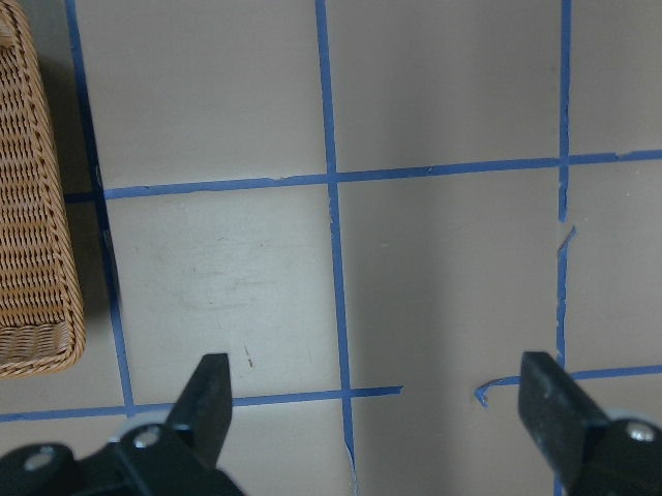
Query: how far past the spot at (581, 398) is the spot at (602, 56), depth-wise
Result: 362 millimeters
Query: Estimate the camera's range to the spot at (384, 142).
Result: 487 millimeters
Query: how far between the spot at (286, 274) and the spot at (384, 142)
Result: 170 millimeters
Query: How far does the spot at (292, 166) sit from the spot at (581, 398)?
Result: 406 millimeters
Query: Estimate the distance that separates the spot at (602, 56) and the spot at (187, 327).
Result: 505 millimeters
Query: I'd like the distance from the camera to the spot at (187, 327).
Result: 517 millimeters
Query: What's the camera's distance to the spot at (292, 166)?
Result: 489 millimeters
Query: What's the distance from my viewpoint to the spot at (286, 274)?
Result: 509 millimeters
